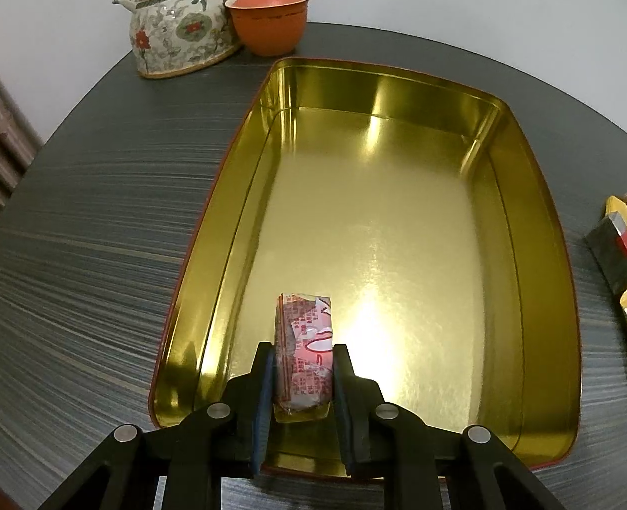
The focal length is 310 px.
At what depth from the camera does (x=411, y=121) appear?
22.4 cm

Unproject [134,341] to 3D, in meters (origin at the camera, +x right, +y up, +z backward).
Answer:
(-0.098, -0.047, -0.144)

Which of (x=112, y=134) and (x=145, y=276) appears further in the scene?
(x=112, y=134)

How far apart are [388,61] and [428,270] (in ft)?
0.843

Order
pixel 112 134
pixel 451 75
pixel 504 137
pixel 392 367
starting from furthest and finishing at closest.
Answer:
pixel 451 75 > pixel 112 134 > pixel 504 137 > pixel 392 367

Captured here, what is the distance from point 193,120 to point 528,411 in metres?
0.314

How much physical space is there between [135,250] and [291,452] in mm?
148

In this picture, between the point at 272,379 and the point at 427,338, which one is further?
the point at 427,338

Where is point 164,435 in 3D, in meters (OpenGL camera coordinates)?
(-0.041, -0.049, -0.067)

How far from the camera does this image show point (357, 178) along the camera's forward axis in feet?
0.640

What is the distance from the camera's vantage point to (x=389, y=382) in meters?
0.137

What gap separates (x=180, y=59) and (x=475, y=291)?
33.9cm

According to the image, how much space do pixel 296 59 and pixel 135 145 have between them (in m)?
0.150

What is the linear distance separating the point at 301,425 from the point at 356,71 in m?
0.224

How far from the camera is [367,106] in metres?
0.220

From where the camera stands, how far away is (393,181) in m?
0.195

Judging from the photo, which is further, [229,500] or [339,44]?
[339,44]

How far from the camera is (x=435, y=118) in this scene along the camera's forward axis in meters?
0.215

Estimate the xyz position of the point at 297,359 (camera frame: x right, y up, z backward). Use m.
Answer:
(-0.005, -0.037, -0.104)

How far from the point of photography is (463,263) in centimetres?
16.8

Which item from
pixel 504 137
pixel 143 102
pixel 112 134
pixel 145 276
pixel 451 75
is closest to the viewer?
pixel 145 276

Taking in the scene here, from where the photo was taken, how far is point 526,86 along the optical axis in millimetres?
302

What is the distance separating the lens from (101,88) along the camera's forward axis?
28.1cm
